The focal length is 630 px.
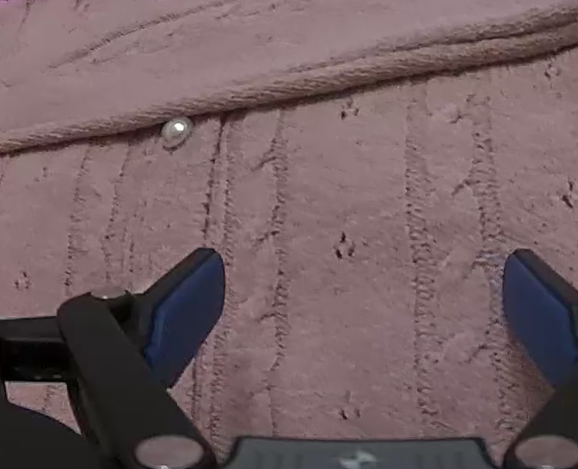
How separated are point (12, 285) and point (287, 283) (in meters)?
0.12

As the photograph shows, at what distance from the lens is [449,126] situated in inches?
7.64

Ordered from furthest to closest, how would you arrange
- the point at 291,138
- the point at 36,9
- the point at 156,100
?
1. the point at 36,9
2. the point at 156,100
3. the point at 291,138

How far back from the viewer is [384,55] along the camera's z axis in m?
0.21

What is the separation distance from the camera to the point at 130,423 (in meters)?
0.07

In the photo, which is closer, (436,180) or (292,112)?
(436,180)

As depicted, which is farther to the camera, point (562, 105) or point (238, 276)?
point (238, 276)

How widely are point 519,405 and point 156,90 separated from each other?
189mm

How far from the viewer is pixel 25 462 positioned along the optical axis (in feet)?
0.19

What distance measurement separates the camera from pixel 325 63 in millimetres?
226

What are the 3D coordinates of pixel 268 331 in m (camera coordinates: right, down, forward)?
(-0.006, 0.030, 0.193)

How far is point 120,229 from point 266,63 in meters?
0.09

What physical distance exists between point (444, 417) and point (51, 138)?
205 millimetres

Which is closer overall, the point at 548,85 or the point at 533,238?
the point at 533,238

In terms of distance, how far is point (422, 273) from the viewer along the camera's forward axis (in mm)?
178

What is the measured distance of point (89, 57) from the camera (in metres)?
0.31

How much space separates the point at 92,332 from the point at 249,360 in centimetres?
10.6

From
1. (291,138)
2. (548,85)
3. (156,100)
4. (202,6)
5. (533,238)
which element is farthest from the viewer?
(202,6)

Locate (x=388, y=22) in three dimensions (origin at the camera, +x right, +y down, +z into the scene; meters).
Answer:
(0.038, -0.082, 0.237)

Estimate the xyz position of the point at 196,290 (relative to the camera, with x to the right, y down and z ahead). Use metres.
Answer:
(-0.018, 0.011, 0.122)

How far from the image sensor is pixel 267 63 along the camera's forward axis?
0.25 metres

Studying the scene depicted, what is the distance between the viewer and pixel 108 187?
247mm

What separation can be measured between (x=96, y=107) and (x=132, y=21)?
0.07m
